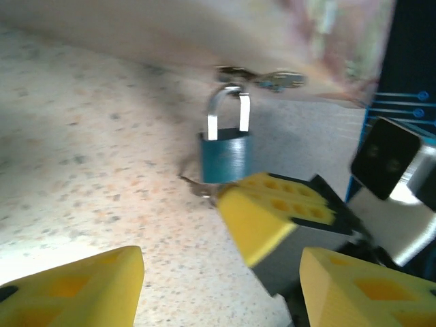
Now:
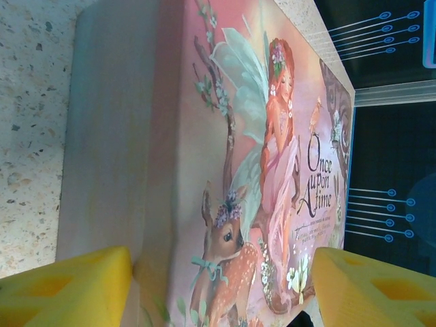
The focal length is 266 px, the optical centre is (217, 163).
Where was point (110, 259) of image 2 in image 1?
on the gripper
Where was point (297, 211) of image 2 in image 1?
out of view
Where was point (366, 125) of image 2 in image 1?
[405, 15]
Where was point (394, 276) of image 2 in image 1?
on the gripper
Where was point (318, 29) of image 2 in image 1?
out of view
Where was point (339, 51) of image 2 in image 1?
out of view
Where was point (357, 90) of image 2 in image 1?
out of view
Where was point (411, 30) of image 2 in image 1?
out of view
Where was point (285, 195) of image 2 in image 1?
out of view
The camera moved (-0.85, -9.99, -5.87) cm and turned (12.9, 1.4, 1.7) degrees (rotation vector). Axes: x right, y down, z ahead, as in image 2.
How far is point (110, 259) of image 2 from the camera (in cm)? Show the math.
Same point in image 1: it moves with the camera, so can't triangulate
Depth by eye ≈ 7.8 cm
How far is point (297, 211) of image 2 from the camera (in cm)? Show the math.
Same point in image 1: out of view, so can't triangulate
Depth by eye ≈ 16.5 cm
